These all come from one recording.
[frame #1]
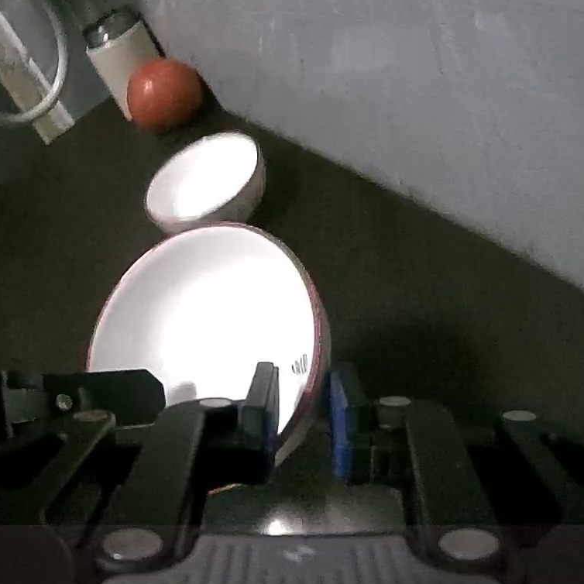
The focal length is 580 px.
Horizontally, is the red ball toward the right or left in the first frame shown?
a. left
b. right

a.

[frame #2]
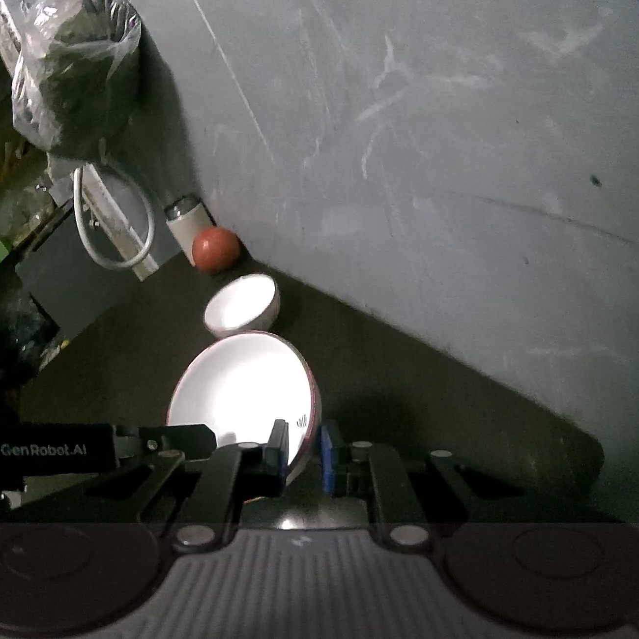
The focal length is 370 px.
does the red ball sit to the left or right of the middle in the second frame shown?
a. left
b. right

a.

